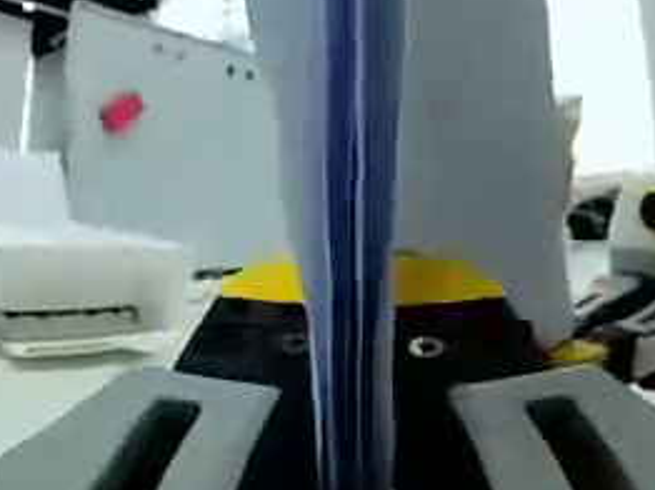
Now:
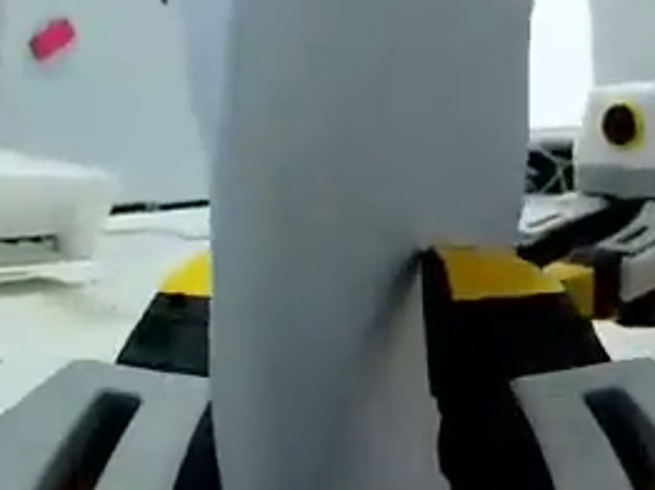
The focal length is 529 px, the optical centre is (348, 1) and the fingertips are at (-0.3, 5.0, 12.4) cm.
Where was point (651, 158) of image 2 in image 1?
out of view
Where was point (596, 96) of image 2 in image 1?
[633, 183]
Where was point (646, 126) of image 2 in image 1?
out of view
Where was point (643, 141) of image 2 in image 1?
out of view
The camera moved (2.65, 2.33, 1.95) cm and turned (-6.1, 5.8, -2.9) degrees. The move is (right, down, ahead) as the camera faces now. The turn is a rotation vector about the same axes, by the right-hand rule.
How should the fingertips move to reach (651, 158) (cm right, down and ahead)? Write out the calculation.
In image 1: out of view, so can't triangulate
Depth: about 23.6 cm
Right of the camera: about 15.9 cm
Down from the camera: about 8.2 cm
Offset = (right, down, depth) - fingertips = (15.9, 8.2, 23.6) - (-0.3, 5.0, 12.4) = (16.2, 3.2, 11.2) cm
Between the fingers? no
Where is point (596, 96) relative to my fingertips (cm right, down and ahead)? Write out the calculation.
In image 1: (633, 183)
Lens distortion: too large to triangulate
Depth: about 26.8 cm
Right of the camera: about 13.8 cm
Down from the camera: about 5.2 cm
Offset = (right, down, depth) - fingertips = (13.8, 5.2, 26.8) - (-0.3, 5.0, 12.4) = (14.1, 0.2, 14.4) cm
Between the fingers? no
